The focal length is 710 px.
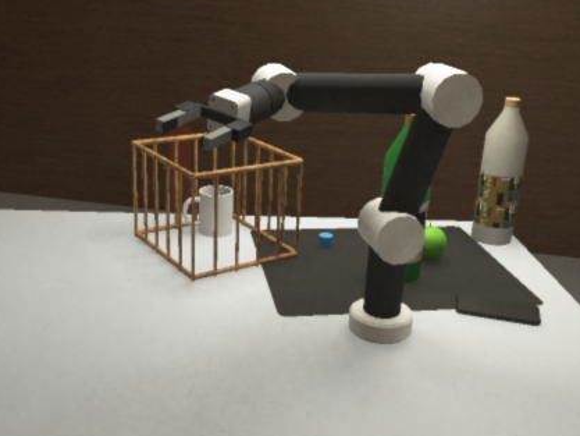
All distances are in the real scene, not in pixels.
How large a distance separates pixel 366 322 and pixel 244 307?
22.3cm

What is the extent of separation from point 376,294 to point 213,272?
1.128 feet

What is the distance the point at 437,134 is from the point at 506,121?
19.66 inches

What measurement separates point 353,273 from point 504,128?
1.458ft

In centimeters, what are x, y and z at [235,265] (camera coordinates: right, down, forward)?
(-10.2, 8.9, 133.1)

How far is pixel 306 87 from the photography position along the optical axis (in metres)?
1.105

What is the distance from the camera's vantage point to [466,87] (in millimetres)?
991

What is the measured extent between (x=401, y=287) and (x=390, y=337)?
0.080m

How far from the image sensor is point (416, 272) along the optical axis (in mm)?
1328

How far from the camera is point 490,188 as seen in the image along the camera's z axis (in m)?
1.491

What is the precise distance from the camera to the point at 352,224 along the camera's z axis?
1604mm

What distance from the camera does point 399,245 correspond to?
1054 millimetres

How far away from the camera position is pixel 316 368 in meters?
1.029

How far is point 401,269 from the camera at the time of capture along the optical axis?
1088 mm

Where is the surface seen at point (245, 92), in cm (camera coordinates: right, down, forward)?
(-6.6, -18.6, 105.3)

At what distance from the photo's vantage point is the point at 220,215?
1.476 metres

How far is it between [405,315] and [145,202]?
0.581 meters

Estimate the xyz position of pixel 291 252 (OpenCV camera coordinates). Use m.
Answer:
(0.003, 0.069, 1.403)
